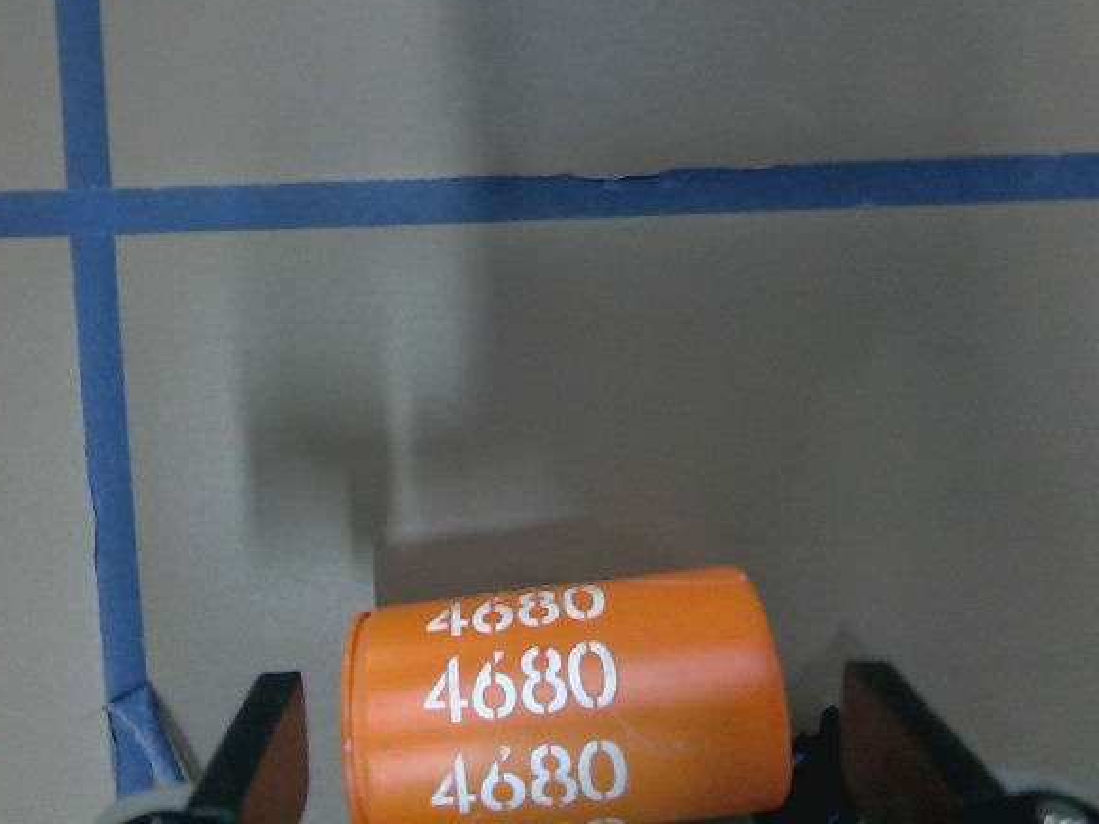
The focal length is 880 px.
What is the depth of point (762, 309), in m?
0.190
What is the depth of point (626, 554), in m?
0.196
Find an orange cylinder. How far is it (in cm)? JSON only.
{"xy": [599, 701], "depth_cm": 14.4}
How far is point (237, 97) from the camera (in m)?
0.187
